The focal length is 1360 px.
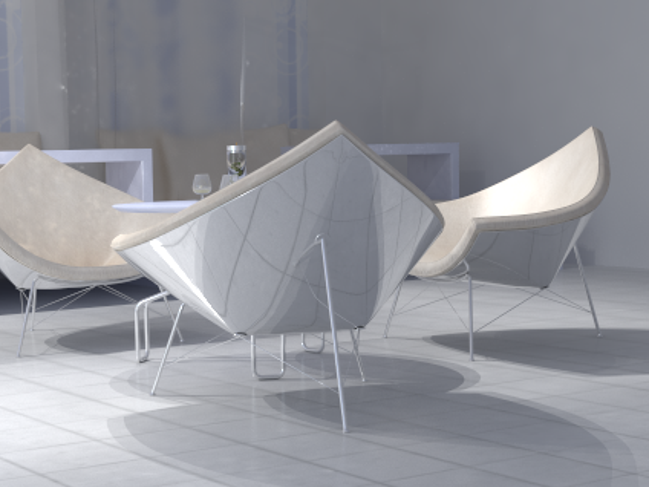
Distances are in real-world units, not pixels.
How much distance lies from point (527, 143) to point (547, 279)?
4116 millimetres

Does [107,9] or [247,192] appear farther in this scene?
[107,9]

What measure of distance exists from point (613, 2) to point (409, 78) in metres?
1.80

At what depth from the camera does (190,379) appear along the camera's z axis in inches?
164

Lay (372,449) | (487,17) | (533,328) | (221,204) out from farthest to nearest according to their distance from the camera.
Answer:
(487,17)
(533,328)
(221,204)
(372,449)

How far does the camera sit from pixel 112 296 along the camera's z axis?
684 centimetres

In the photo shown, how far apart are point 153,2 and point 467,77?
2588 mm

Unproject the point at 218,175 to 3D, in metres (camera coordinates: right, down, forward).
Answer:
(-0.54, -0.35, 6.90)

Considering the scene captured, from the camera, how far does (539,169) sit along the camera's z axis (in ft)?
16.9

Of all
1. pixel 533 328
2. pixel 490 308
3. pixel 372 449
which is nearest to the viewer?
pixel 372 449

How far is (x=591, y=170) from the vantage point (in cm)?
483

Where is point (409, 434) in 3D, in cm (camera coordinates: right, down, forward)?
(20, 46, 331)

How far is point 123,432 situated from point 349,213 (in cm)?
79

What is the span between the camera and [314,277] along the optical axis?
3.51 metres

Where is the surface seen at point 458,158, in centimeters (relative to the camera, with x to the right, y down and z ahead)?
(82, -52, 863)

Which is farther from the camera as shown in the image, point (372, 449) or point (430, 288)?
point (430, 288)

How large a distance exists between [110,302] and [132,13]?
183 centimetres

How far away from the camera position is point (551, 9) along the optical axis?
8.54 metres

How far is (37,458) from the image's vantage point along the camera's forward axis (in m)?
3.04

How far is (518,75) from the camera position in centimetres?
878

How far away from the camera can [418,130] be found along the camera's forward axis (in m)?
9.53

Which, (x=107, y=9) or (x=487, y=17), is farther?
(x=487, y=17)

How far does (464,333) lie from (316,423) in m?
1.86
